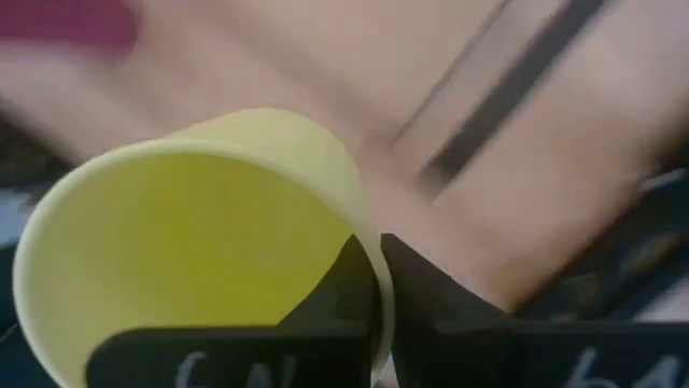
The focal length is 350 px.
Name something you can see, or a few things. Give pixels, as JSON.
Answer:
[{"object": "yellow-green mug", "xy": [206, 253]}]

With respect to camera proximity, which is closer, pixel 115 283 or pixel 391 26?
pixel 115 283

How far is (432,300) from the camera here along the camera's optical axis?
0.07 m

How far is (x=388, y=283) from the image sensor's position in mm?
77

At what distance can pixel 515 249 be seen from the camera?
1.011ft

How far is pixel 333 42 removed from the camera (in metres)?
0.27

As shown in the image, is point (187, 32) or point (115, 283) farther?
point (187, 32)

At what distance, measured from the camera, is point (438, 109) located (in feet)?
0.93

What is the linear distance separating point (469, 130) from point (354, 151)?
0.315 ft

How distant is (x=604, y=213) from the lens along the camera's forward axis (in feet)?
0.98

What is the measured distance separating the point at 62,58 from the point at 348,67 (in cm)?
23.3

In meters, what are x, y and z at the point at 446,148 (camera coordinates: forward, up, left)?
(0.290, 0.038, -0.086)

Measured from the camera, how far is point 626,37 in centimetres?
27.1

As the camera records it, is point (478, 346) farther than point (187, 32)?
No

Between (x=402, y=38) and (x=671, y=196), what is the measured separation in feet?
0.86

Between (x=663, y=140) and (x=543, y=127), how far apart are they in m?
0.10

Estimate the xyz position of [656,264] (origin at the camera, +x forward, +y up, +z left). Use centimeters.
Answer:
(29.5, -6.0, -26.7)

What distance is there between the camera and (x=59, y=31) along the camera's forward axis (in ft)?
0.75
